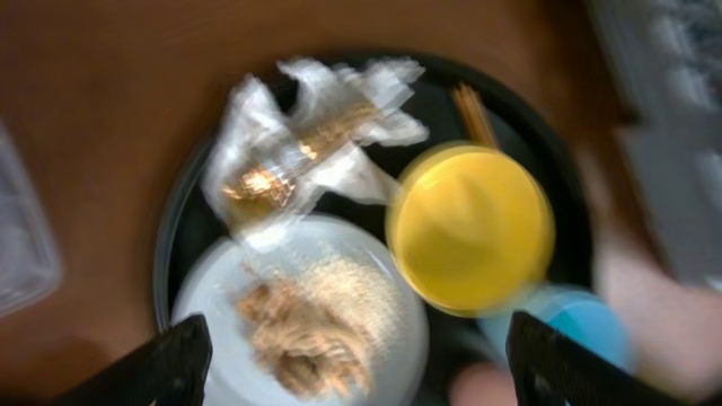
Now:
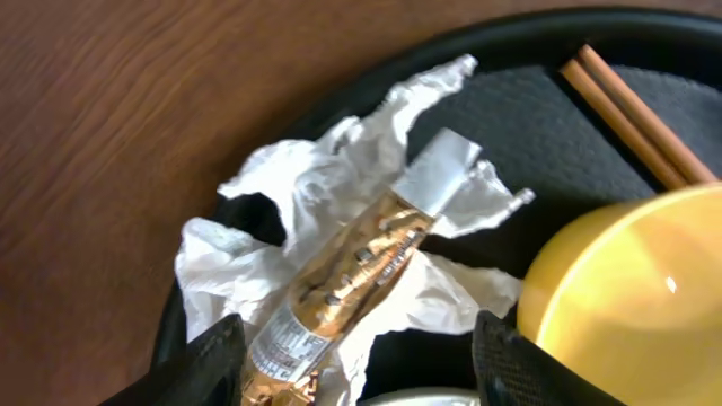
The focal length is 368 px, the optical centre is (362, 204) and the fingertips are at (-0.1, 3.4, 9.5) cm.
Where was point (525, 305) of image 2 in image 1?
[393, 195]
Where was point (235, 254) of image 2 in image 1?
[271, 108]
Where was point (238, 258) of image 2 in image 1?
[272, 111]
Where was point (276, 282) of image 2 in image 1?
[286, 128]
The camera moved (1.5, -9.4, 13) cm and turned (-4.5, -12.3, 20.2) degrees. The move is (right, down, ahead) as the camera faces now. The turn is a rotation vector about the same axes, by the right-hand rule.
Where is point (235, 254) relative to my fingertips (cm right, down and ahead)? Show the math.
Same point in image 1: (271, 108)
Lens distortion: small
With the camera's turn undone = (271, 108) rotated by (4.5, 12.3, -20.2) degrees = (318, 105)
Parallax in y = 105 - 254 = -149 px
Pixels from centre = 105 - 204 = -99 px
Depth = (focal length * move down - pixels from centre * move ahead) / parallax = (368 * (-9.4) - (-99) * 13) / (-149) = (-3459.2 - (-1287)) / (-149) = -2172.2 / (-149) = 14.6 cm
Right of the camera = (x - centre x) * depth / focal length = (235 - 362) * 14.6 / 368 = -5.0 cm
Down from the camera = (y - centre y) * depth / focal length = (254 - 204) * 14.6 / 368 = 2.0 cm
Offset = (right, down, depth) - fingertips = (-5.0, 2.0, 14.6) - (-0.1, 3.4, 9.5) = (-4.9, -1.4, 5.1) cm
Between the fingers? no
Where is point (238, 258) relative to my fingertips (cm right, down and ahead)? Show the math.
Same point in image 1: (272, 111)
Lens distortion: small
With the camera's turn undone = (272, 111) rotated by (4.5, 12.3, -20.2) degrees = (319, 107)
Parallax in y = 107 - 258 = -151 px
Pixels from centre = 107 - 204 = -97 px
Depth = (focal length * move down - pixels from centre * move ahead) / parallax = (368 * (-9.4) - (-97) * 13) / (-151) = (-3459.2 - (-1261)) / (-151) = -2198.2 / (-151) = 14.6 cm
Right of the camera = (x - centre x) * depth / focal length = (238 - 362) * 14.6 / 368 = -4.9 cm
Down from the camera = (y - centre y) * depth / focal length = (258 - 204) * 14.6 / 368 = 2.1 cm
Offset = (right, down, depth) - fingertips = (-4.9, 2.1, 14.6) - (-0.1, 3.4, 9.5) = (-4.8, -1.3, 5.1) cm
Between the fingers? no
